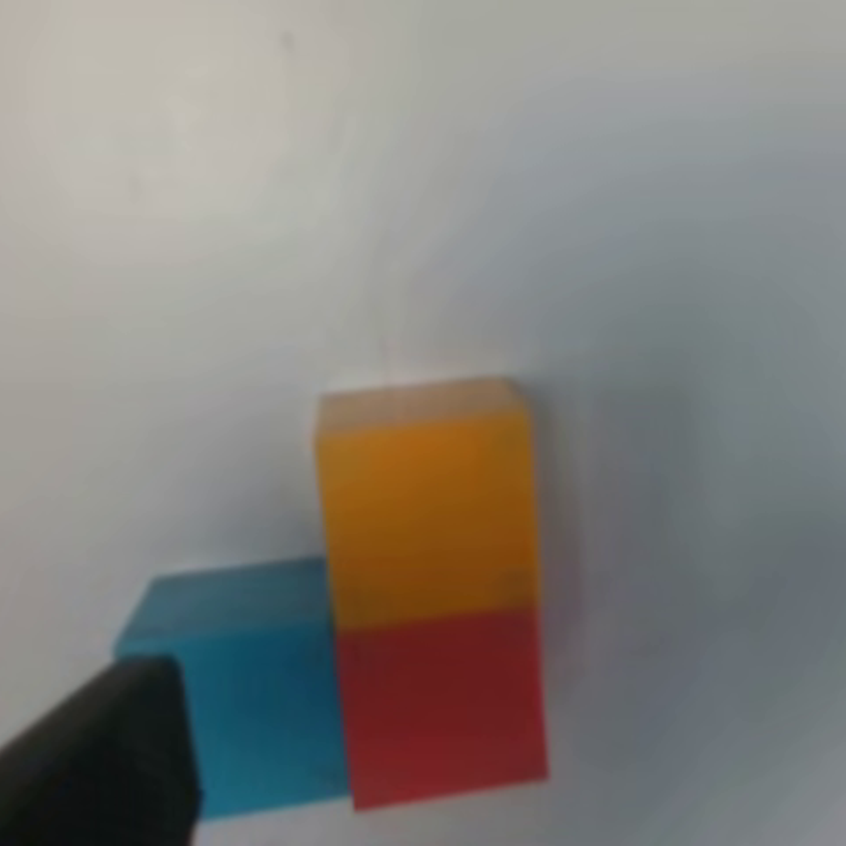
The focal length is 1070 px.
### How far away from the viewer does the orange block seen at 427,476 sit?
roughly 197 millimeters

### So how far away from us is the red block seen at 443,695 in this picture?
roughly 206 millimeters

### What's the grasp width for the red block seen at 443,695?
roughly 38 millimeters

